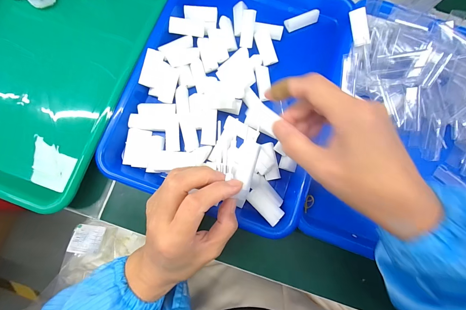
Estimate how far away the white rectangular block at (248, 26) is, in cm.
31.4
